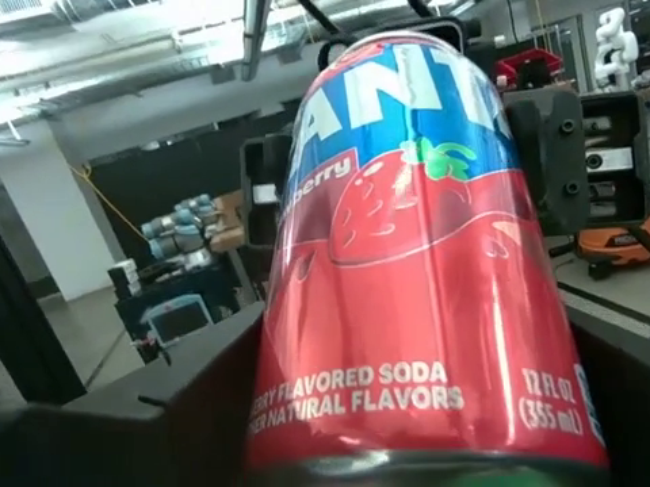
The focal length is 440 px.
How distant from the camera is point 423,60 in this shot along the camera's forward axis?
0.111 m

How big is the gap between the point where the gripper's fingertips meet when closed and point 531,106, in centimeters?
11.1

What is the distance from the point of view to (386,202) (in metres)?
0.087

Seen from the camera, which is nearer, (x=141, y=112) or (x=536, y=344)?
(x=536, y=344)

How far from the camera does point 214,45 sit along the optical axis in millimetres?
4266

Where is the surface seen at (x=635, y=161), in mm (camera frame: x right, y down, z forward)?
(128, -34, 167)

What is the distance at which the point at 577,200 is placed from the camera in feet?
0.542

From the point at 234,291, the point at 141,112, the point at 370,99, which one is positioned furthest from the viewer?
the point at 141,112

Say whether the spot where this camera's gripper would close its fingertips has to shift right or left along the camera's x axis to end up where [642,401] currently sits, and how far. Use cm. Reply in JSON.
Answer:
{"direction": "right", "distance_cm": 3.1}

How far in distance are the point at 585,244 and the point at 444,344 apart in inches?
122.81

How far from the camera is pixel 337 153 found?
100 millimetres

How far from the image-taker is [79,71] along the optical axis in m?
4.048

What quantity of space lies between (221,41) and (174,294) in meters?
2.835

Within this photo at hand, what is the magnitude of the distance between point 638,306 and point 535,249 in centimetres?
277.0

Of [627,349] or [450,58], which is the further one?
[450,58]

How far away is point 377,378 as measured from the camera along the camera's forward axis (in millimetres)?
69

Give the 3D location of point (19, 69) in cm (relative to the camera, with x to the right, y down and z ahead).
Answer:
(-251.6, -144.1, 382.7)

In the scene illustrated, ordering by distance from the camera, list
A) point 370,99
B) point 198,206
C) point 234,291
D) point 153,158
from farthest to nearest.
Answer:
point 153,158
point 198,206
point 234,291
point 370,99

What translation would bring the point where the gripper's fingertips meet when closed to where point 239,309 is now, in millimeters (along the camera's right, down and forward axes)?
(-521, 369, 2521)

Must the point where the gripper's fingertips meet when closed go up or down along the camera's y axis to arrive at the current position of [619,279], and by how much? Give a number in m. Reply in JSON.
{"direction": "down", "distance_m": 0.208}

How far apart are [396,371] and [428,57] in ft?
0.271

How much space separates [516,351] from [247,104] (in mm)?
5036

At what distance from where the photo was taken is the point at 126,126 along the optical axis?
471.8 cm

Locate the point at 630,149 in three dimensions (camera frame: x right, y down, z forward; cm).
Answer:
(12.6, -3.9, 16.9)

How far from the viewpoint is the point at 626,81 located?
9.547 ft

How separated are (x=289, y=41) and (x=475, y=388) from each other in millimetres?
4997

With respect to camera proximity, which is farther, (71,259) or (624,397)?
(71,259)
